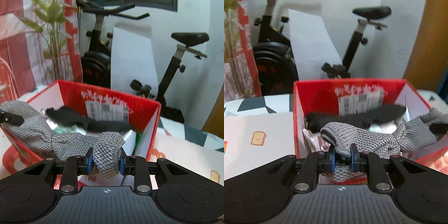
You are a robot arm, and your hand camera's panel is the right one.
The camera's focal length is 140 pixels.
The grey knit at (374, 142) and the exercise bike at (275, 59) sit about 0.848m from each other.
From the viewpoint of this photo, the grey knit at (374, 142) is 0.157m away.
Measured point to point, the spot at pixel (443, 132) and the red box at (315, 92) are 0.287m apart.
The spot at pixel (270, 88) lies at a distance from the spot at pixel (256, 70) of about 0.225m.
